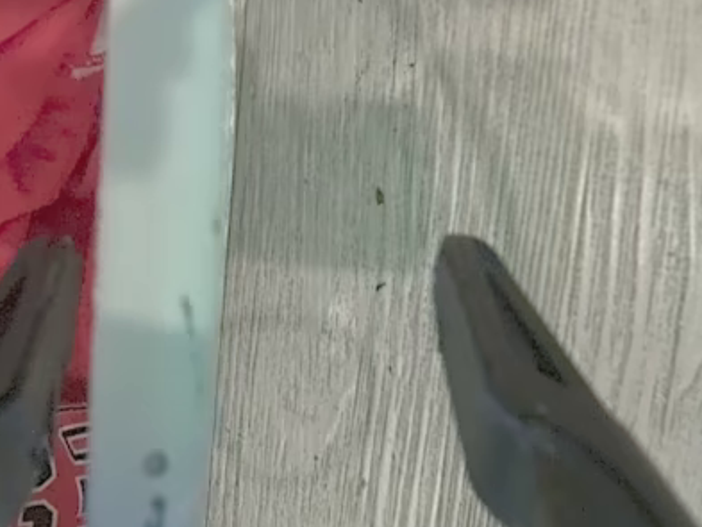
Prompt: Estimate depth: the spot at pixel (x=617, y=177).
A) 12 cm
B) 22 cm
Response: B) 22 cm

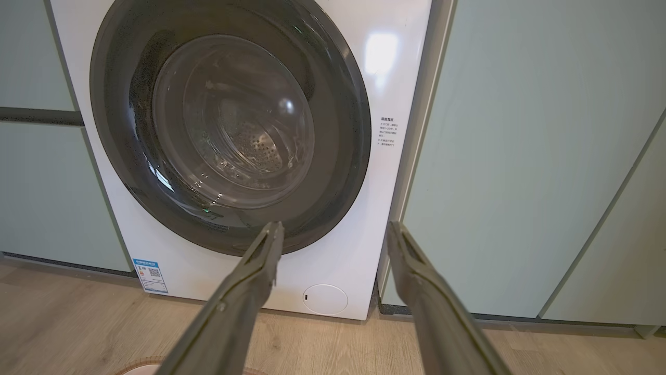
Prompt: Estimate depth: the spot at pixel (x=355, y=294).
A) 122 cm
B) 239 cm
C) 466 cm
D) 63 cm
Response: D) 63 cm

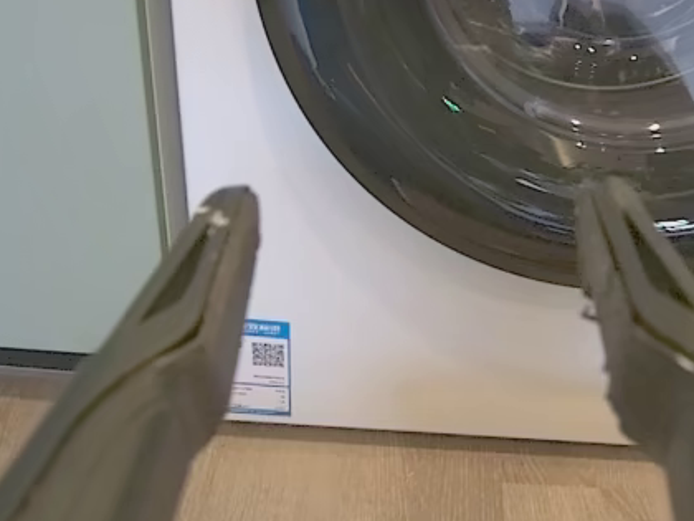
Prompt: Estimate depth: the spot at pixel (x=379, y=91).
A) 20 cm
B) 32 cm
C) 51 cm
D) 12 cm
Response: C) 51 cm

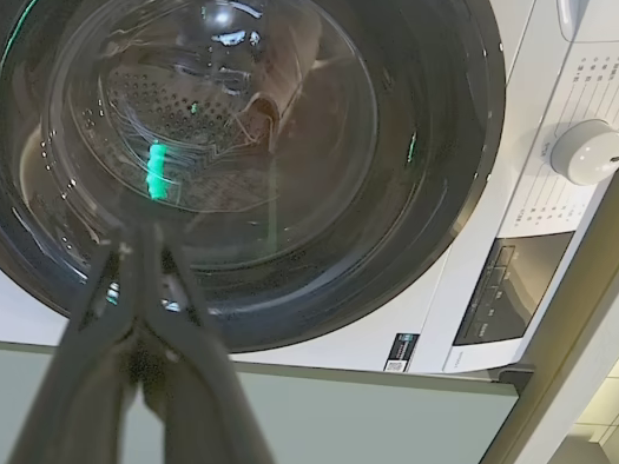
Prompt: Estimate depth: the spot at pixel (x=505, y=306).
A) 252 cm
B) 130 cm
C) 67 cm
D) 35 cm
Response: C) 67 cm

